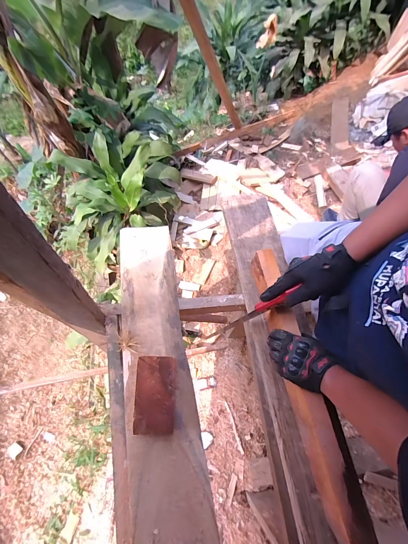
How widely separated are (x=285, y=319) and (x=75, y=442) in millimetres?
1587

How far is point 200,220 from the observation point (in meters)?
1.623

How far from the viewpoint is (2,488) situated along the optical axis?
1.485 m

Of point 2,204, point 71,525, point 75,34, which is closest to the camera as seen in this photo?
point 2,204

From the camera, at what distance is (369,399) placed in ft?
1.220

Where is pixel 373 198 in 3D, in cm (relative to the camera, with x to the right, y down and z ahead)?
(85.0, -36.8, 127.6)

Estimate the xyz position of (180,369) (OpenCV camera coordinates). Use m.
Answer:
(-0.060, 0.245, 0.643)

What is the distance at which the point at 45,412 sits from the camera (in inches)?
66.04

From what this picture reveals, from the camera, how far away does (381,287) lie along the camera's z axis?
33.7 centimetres

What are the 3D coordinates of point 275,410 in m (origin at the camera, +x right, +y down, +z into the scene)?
(0.174, 0.335, 0.617)

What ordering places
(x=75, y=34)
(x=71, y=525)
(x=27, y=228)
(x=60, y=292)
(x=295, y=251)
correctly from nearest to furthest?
(x=27, y=228) → (x=60, y=292) → (x=295, y=251) → (x=75, y=34) → (x=71, y=525)

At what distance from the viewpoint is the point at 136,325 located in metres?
0.683

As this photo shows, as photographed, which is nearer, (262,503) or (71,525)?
(262,503)

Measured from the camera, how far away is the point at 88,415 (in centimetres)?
156.3

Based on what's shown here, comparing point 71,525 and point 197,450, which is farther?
point 71,525

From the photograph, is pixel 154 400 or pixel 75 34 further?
pixel 75 34

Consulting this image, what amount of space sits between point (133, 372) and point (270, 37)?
253.6cm

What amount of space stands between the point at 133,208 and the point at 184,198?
0.707 metres

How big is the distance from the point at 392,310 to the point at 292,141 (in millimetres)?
2131

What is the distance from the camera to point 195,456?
55.8cm

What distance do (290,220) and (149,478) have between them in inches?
56.97

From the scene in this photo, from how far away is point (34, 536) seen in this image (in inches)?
54.63

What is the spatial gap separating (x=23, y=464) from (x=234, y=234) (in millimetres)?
1916
